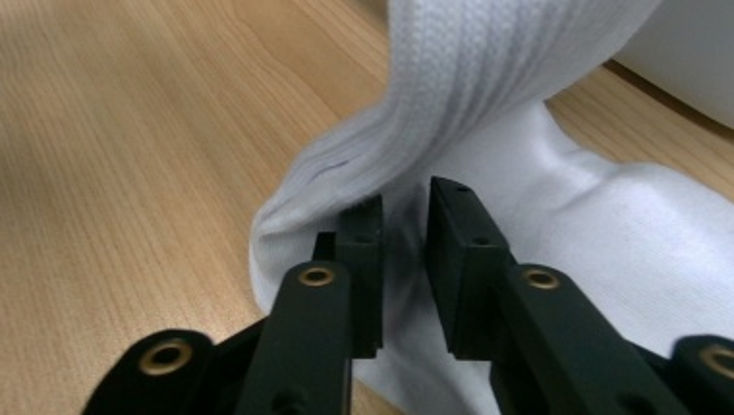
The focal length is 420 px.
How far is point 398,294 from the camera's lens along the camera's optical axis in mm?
94

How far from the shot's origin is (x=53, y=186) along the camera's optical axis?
0.441 ft

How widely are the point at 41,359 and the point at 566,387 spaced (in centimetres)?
12.3

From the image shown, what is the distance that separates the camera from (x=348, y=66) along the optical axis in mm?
151

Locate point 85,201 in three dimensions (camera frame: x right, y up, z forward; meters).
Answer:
(-0.087, 0.002, 0.130)

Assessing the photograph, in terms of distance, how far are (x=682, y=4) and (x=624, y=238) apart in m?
0.068

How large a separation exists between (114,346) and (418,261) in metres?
0.080

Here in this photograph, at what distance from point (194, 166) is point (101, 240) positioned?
3.4 cm

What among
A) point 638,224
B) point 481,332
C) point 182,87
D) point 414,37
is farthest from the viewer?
point 182,87

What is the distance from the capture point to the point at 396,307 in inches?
3.67

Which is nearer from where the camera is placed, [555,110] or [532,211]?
[532,211]

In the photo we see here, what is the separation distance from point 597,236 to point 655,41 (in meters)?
0.068

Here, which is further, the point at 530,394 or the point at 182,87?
the point at 182,87

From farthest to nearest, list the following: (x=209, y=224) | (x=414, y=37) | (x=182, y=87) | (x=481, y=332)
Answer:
(x=182, y=87), (x=209, y=224), (x=481, y=332), (x=414, y=37)

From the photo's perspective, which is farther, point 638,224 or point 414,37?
point 638,224

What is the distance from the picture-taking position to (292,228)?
0.324 feet

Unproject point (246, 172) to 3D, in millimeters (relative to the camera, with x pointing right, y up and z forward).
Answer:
(-38, 11, 132)

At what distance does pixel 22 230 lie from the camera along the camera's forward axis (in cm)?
12.7

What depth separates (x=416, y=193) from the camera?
0.108 metres

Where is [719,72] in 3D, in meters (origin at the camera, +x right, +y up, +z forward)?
(0.096, 0.037, 0.112)

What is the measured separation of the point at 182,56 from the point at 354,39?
66mm

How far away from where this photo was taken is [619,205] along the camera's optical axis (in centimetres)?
9.9

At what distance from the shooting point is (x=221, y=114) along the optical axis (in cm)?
14.4
